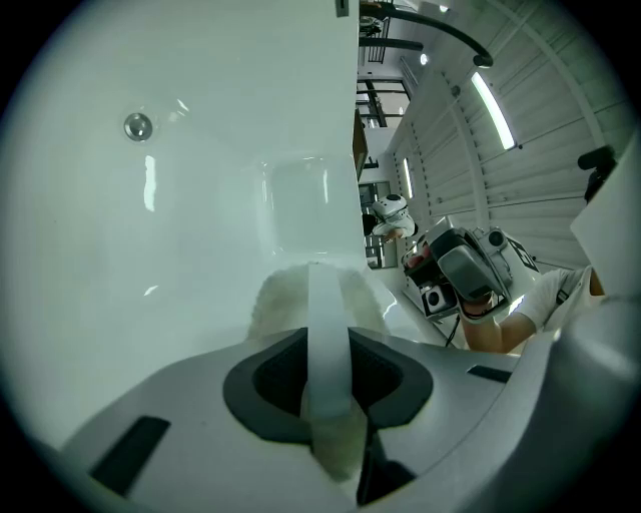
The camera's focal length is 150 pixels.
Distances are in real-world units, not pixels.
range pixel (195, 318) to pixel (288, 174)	62.6 cm
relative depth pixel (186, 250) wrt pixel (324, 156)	-37.4 cm
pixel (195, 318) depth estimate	26.9 cm
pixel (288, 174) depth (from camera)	61.9 cm
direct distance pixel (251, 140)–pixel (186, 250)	42.4 cm
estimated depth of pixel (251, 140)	42.6 cm
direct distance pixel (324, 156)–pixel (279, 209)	33.1 cm
